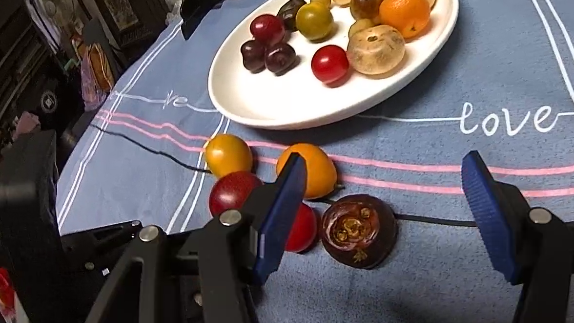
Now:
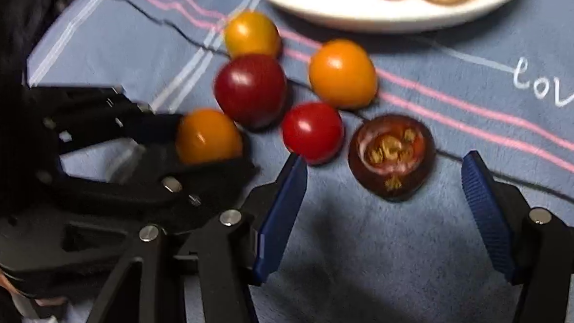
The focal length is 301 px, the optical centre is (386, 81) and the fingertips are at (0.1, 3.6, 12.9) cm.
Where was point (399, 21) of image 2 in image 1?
[345, 107]
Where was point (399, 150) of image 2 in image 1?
[358, 227]
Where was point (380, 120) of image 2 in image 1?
[338, 205]
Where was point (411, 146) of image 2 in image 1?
[367, 221]
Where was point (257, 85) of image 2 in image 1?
[240, 199]
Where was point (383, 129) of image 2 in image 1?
[341, 212]
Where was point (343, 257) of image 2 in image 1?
[340, 322]
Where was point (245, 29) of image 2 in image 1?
[219, 152]
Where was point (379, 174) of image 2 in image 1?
[346, 250]
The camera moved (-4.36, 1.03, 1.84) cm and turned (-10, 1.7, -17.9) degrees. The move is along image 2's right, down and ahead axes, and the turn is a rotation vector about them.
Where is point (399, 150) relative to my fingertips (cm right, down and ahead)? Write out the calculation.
In image 1: (358, 227)
Lens distortion: too large to triangulate
Depth ~ 13.4 cm
Right of the camera = (x - centre x) * depth / focal length = (399 - 386) * 13.4 / 301 = 0.6 cm
Down from the camera = (y - centre y) * depth / focal length = (150 - 81) * 13.4 / 301 = 3.1 cm
Offset = (right, down, depth) - fingertips = (0.6, 3.1, 13.4) - (0.1, 3.6, 12.9) = (0.5, -0.5, 0.5) cm
Between the fingers? maybe
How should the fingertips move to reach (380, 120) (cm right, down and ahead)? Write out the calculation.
In image 1: (338, 205)
Lens distortion: too large to triangulate
Depth ~ 14.4 cm
Right of the camera = (x - centre x) * depth / focal length = (380 - 386) * 14.4 / 301 = -0.3 cm
Down from the camera = (y - centre y) * depth / focal length = (120 - 81) * 14.4 / 301 = 1.9 cm
Offset = (right, down, depth) - fingertips = (-0.3, 1.9, 14.4) - (0.1, 3.6, 12.9) = (-0.4, -1.7, 1.5) cm
Between the fingers? no
